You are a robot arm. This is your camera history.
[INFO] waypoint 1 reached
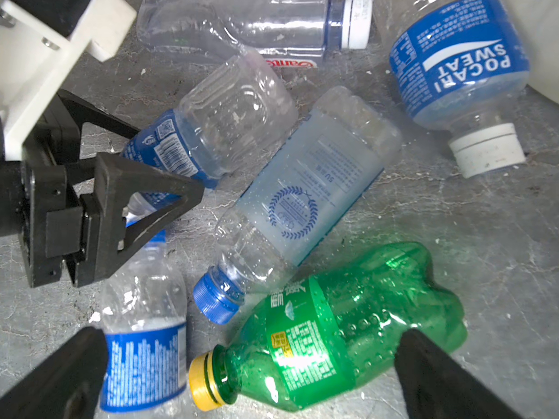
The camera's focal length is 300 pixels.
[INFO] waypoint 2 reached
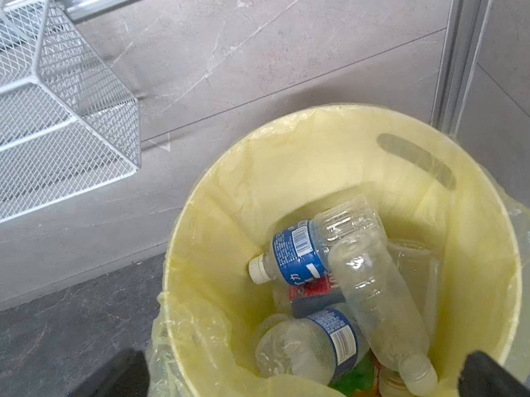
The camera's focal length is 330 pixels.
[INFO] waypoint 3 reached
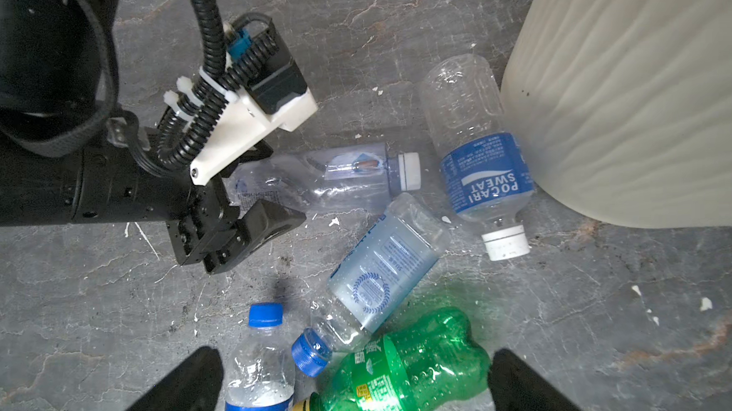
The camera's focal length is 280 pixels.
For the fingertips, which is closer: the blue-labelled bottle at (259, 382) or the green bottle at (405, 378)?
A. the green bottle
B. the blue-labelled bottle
A
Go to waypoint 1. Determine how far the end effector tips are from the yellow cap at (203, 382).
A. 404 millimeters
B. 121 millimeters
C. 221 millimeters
B
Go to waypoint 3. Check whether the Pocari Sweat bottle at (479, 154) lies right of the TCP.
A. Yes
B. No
A
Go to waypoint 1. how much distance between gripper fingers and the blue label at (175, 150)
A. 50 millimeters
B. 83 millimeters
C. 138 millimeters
C
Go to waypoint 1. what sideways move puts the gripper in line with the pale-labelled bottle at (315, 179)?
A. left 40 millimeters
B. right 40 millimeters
B
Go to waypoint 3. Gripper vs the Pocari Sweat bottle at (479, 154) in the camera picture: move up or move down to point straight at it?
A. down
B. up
B
